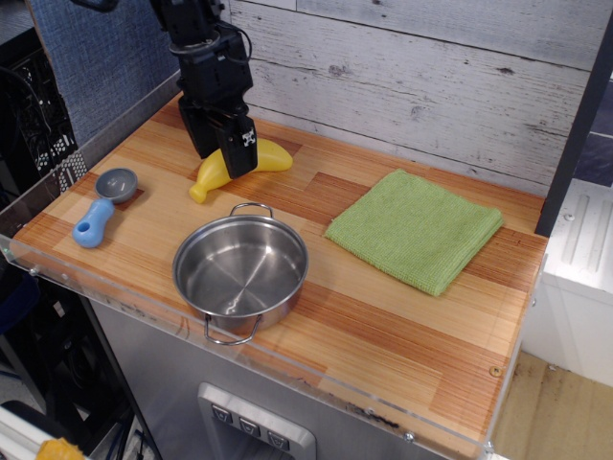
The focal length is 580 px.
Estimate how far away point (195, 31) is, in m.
0.426
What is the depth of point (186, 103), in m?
0.496
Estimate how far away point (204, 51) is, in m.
0.430
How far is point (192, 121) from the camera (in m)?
0.502
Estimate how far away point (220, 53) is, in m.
0.445
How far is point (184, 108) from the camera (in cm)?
49.6
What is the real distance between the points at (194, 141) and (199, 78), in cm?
8.1
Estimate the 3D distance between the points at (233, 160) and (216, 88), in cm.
5.7
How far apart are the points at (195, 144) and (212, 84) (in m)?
0.078
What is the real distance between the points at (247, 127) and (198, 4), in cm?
9.5
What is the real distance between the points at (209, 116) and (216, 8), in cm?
8.7
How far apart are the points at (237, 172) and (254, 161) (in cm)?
2.0
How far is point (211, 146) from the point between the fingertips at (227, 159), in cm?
2.7
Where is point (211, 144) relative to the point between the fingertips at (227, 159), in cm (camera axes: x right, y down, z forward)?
-1.7, -1.6, 1.4
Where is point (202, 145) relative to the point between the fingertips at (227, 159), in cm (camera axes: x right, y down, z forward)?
-2.3, -1.4, 0.9
